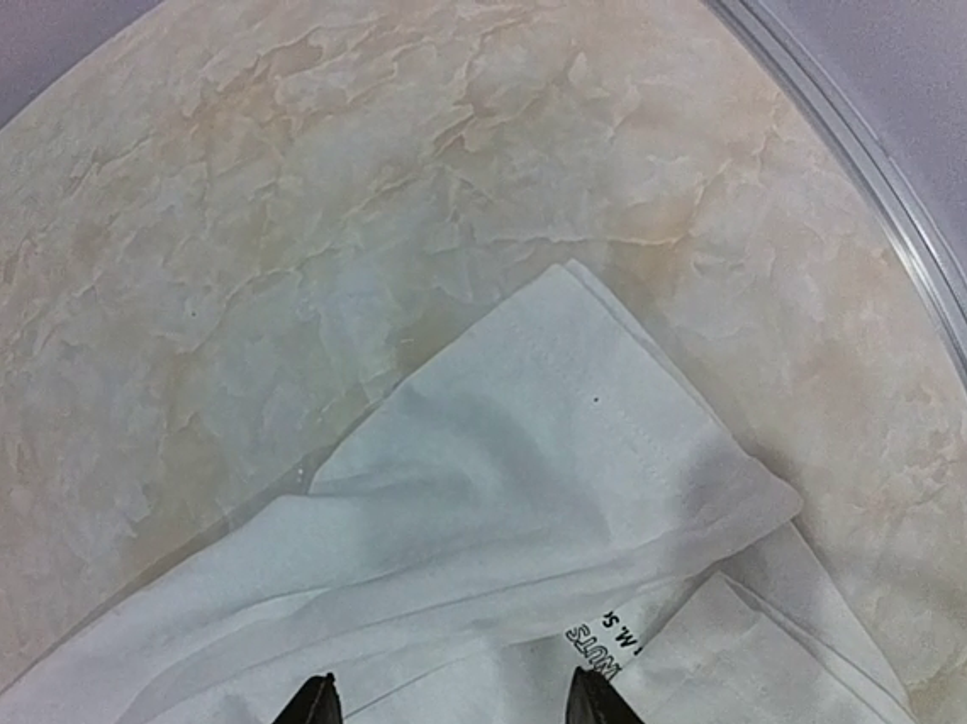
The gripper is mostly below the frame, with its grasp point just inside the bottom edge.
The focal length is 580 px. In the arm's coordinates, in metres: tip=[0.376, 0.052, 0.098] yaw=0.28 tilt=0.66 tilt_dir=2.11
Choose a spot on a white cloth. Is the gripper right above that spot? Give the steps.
White cloth: at (540, 478)
Spot straight below the gripper: (507, 619)
Gap right in the image ≈ 0.011 m
Gap up in the image ≈ 0.047 m
Image right, in the arm's axes = (cos(yaw), sin(yaw)) = (cos(0.28), sin(0.28)) = (0.961, 0.276)
Image up, in the arm's axes = (-sin(yaw), cos(yaw)) = (-0.276, 0.961)
Move = gap right × image right + gap up × image up = 0.011 × (0.961, 0.276) + 0.047 × (-0.276, 0.961) = (-0.002, 0.048) m
Goal = tip + move = (0.376, 0.052) + (-0.002, 0.048) = (0.374, 0.100) m
Length of the move = √((-0.002)² + 0.048²) = 0.048 m
Lined up (within 0.02 m)? 0.048 ≥ 0.02, so no
